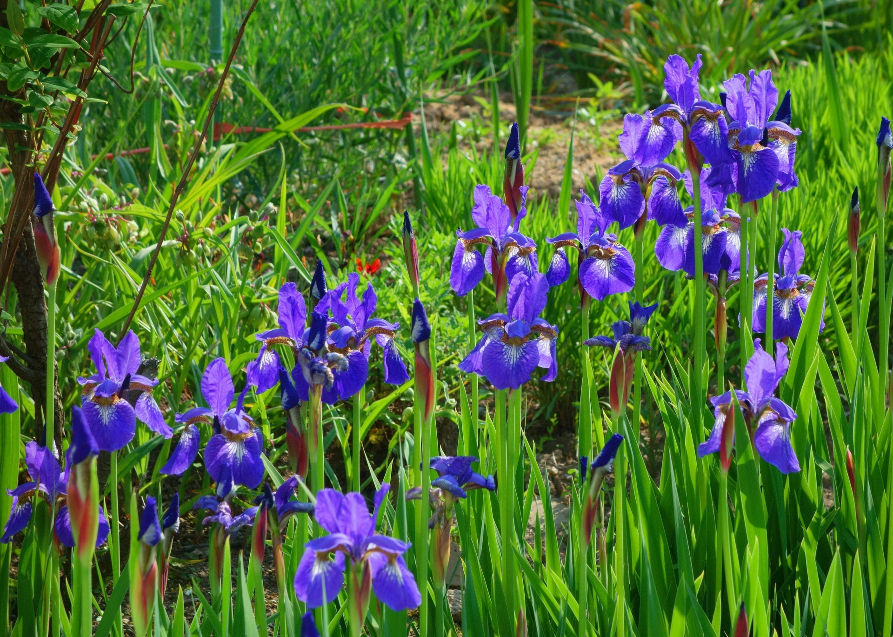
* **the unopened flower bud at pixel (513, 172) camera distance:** 89.7 centimeters
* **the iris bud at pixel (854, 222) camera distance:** 102.7 centimeters
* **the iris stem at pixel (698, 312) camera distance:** 95.6 centimeters
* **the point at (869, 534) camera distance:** 94.2 centimeters
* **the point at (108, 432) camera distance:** 85.9 centimeters
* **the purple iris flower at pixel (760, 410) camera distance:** 87.2 centimeters
